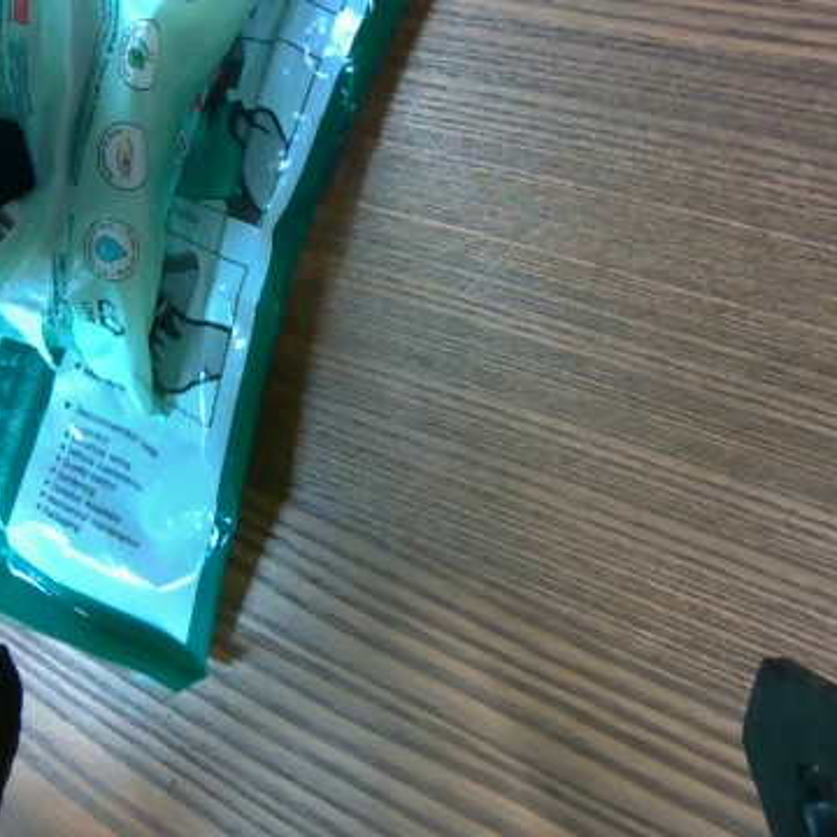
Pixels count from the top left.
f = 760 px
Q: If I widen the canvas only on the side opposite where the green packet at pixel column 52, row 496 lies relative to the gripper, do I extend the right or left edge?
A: right
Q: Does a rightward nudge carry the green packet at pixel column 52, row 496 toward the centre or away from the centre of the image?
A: toward the centre
